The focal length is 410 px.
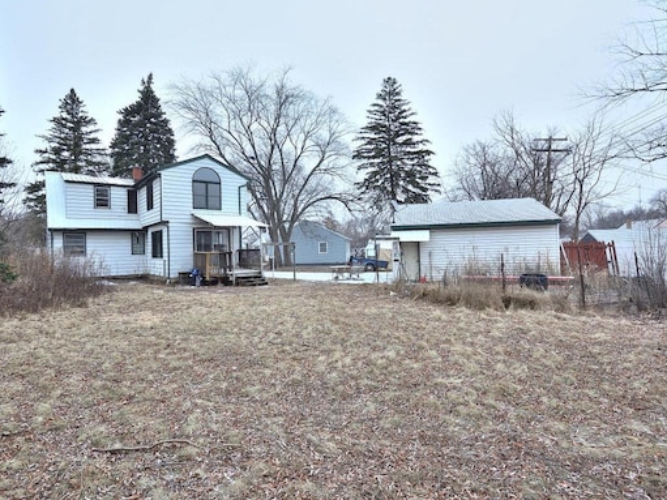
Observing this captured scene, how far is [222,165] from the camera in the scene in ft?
58.3

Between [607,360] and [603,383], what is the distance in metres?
0.96

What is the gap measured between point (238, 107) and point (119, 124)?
37.5 ft

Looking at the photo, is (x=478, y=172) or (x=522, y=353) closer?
(x=522, y=353)

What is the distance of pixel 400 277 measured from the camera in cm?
1218

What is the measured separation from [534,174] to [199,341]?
2753cm

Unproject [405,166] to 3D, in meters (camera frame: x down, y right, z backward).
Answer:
(-6.83, 5.79, -33.35)

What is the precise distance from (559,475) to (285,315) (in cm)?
612

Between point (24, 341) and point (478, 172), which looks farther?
point (478, 172)

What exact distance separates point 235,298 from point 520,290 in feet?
23.8

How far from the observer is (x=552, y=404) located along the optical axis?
403 centimetres

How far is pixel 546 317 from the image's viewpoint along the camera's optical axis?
7.96 meters

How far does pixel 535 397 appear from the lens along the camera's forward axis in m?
4.20

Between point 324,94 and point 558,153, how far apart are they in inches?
669

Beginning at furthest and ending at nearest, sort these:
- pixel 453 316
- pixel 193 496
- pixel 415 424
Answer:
pixel 453 316
pixel 415 424
pixel 193 496

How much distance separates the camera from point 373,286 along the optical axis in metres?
13.0

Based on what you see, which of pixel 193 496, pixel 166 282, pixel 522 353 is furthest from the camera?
pixel 166 282

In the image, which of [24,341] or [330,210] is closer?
[24,341]

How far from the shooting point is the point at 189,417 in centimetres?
364

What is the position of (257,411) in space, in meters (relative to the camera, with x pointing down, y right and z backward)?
(1.48, -0.70, -3.80)

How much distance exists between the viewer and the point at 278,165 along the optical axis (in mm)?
32809

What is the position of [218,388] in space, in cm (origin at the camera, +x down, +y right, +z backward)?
(147, -123, -439)

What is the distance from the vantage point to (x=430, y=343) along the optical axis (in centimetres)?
616
